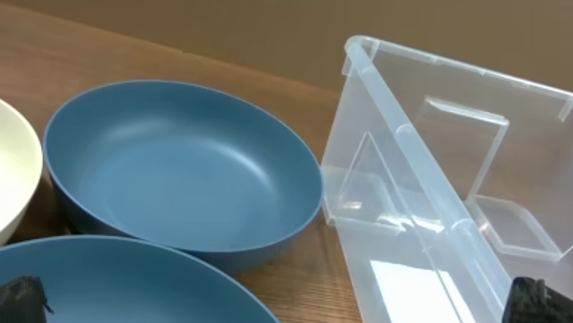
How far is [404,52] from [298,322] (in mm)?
223

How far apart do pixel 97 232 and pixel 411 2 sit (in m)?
0.454

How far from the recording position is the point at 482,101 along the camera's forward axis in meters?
0.418

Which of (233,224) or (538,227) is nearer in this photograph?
(233,224)

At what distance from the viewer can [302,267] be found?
0.349m

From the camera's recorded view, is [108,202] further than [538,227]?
No

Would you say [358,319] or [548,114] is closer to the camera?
[358,319]

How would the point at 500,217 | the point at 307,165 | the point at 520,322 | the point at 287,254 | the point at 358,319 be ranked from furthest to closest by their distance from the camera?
1. the point at 500,217
2. the point at 307,165
3. the point at 287,254
4. the point at 358,319
5. the point at 520,322

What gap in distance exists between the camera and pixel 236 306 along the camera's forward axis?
25.1 cm

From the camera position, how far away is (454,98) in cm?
41.4

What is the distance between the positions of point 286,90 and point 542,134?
28.6 cm

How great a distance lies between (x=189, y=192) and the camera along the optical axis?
1.236 feet

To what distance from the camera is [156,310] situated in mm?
260

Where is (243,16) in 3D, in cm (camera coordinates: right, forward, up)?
(-5.2, 57.1, 17.5)

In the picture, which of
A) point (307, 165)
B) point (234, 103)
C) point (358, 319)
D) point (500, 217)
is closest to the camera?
point (358, 319)

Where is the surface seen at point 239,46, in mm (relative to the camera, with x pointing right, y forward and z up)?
(-59, 593, 145)

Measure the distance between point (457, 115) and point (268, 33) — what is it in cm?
26.4

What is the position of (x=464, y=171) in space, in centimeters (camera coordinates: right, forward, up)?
(17.0, 45.9, -0.9)

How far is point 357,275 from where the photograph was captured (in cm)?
34.3

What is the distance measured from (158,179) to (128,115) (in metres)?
0.061

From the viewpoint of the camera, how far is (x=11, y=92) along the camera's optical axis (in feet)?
1.366

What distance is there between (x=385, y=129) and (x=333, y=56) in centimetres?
33.6

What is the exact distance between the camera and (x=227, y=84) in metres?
0.554
